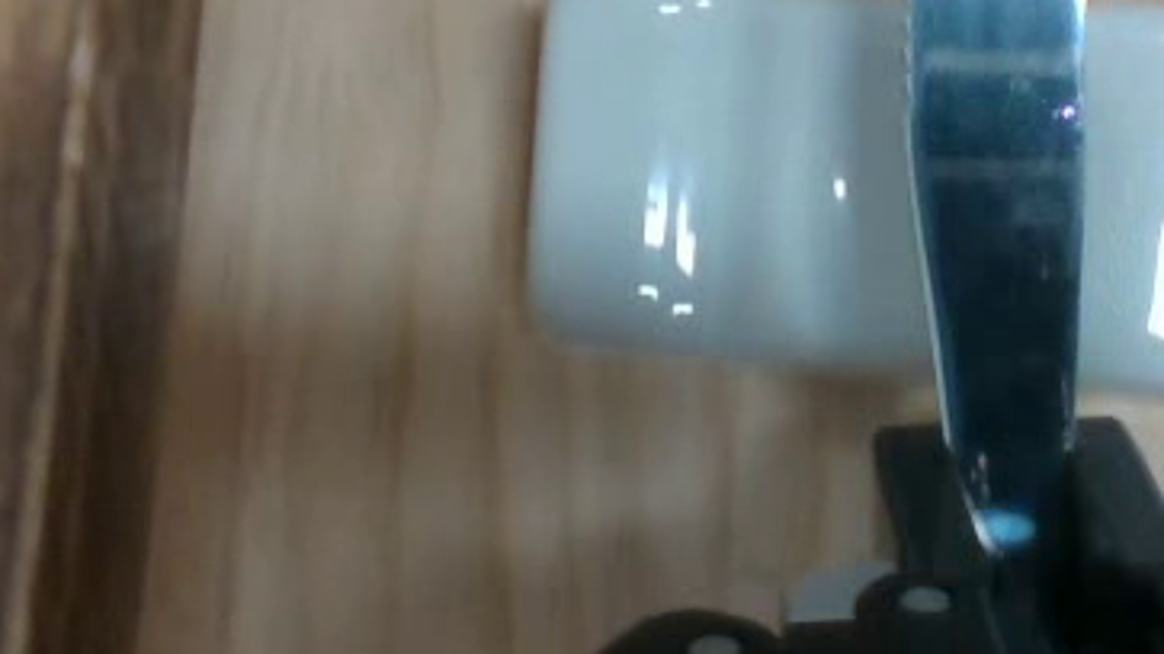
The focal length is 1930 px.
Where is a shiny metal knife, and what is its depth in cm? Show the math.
Location: (998, 78)
Endpoints: (912, 43), (1082, 43)
Span in the image = 1082 − 912 = 170 px
Real span ≈ 1.5 cm
Distance from the camera = focal length × real span / span in the image = 1930 × 1.5 / 170 = 17.0 cm
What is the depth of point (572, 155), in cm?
22.1
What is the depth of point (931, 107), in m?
0.173
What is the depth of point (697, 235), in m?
0.219
